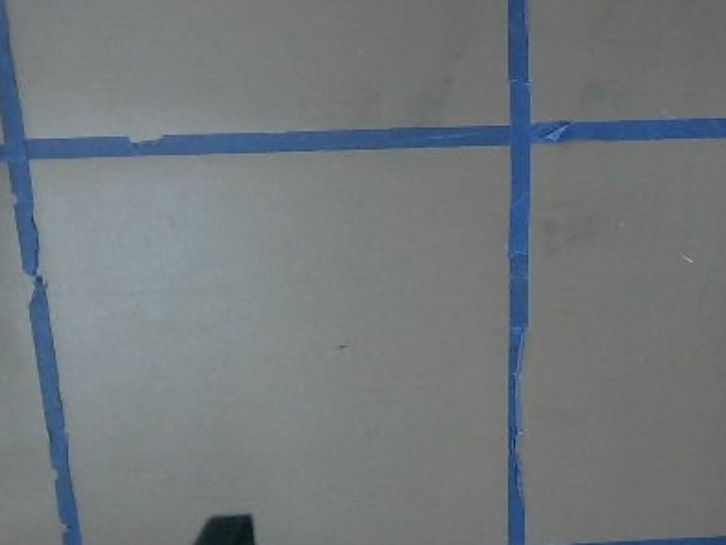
Work out how far the spot at (405,63) is from the camera's viewpoint. Use cm. Use a full sentence. Answer: The camera is separated from the spot at (405,63) by 40.5 cm.
How far does the camera sit from the spot at (200,204)? Use cm. Use a full sentence. Answer: The image puts the spot at (200,204) at a depth of 43.1 cm.
What distance is the spot at (444,385) from the camera at? Use cm. Use a full sentence. Answer: From the viewpoint of this photo, the spot at (444,385) is 45.5 cm away.
distance from camera to the spot at (17,161)? Use cm. Use a full sentence. Answer: The image puts the spot at (17,161) at a depth of 42.8 cm.
What's the distance to the spot at (593,145) from the camera position? Use cm. Use a full sentence. Answer: The distance between the camera and the spot at (593,145) comes out to 41.3 cm.
From where this photo was taken, how far away is the spot at (128,283)? Use cm. Use a full sentence. Answer: The distance from the camera to the spot at (128,283) is 44.5 cm.
Please estimate how far the spot at (593,145) lies from the spot at (128,283). Use cm. Use a full sentence. Answer: Measured in 3D, the distance from the spot at (593,145) to the spot at (128,283) is 24.3 cm.
So how far is the spot at (143,193) from the spot at (200,204)? Use cm. Use a full sentence. Answer: The estimated distance from the spot at (200,204) to the spot at (143,193) is 2.8 cm.
